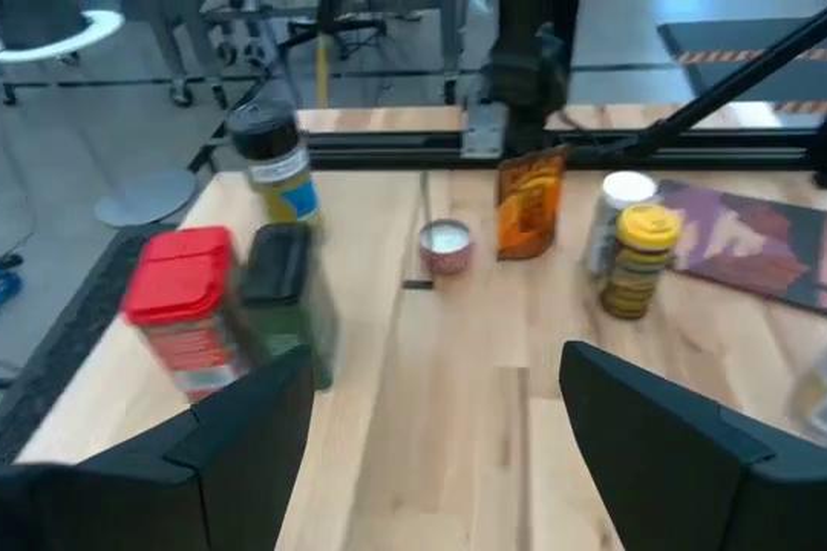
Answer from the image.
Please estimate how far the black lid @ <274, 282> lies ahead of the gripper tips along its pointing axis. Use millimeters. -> 129 mm
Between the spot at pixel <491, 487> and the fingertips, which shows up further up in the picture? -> the fingertips
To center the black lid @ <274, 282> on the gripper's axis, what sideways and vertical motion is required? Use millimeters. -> left 71 mm; down 28 mm
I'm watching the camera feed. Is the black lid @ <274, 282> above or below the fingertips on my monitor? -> above
